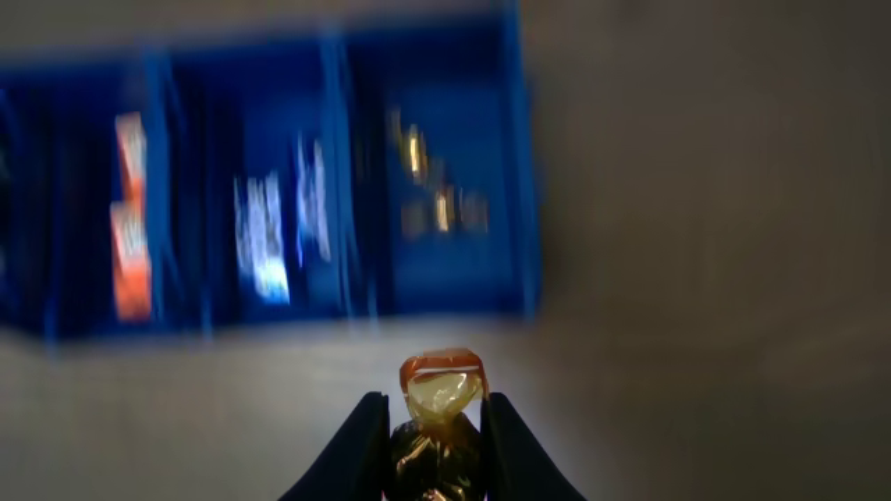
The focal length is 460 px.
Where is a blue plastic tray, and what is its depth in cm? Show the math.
Position in the image: (227, 99)
Endpoints: (255, 38), (272, 320)
Apparent size = √((272 − 255)² + (320 − 38)²) = 283 px
True size ≈ 16.4 cm
Distance = focal length × true size / apparent size = 460 × 16.4 / 283 = 26.7 cm
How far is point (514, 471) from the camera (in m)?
0.066
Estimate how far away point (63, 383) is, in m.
0.317
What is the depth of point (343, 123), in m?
0.234
